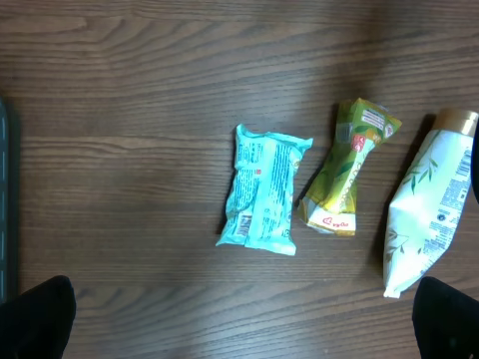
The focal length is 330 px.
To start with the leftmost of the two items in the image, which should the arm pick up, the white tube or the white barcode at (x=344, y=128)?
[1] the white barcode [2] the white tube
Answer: 1
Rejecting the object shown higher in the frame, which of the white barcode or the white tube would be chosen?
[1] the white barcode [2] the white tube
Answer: 2
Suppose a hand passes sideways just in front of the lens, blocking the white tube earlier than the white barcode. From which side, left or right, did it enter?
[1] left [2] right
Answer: 2
